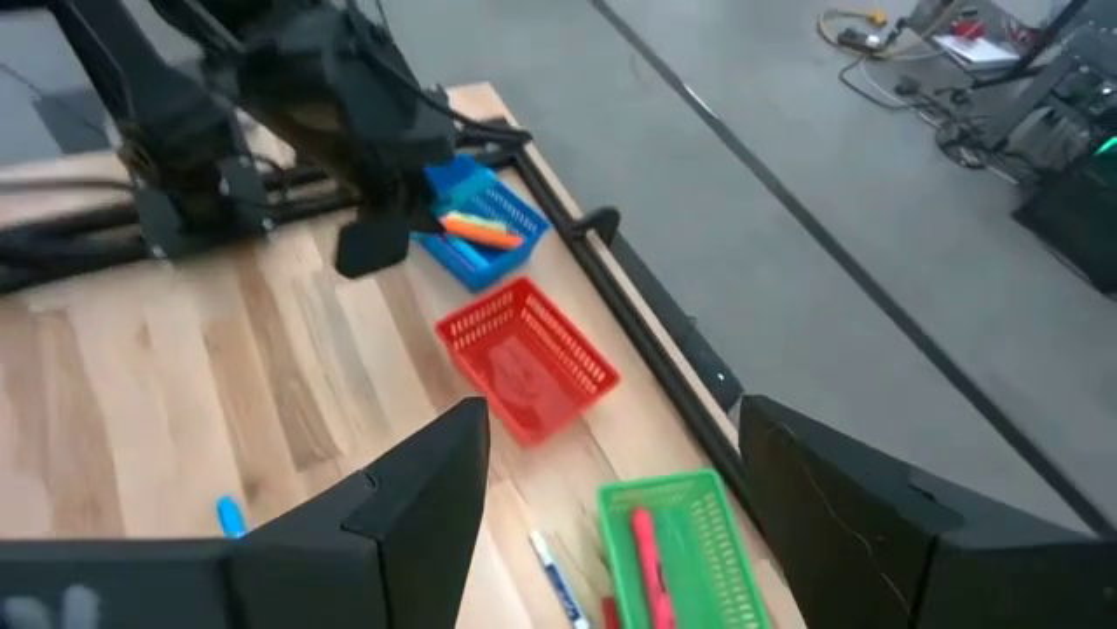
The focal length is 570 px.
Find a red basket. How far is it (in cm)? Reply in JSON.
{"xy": [526, 357], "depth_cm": 59.8}
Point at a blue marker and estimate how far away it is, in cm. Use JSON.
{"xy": [552, 570], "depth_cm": 48.4}
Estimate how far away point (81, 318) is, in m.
0.54
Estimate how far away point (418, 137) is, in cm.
39.8
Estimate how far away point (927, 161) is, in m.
2.51
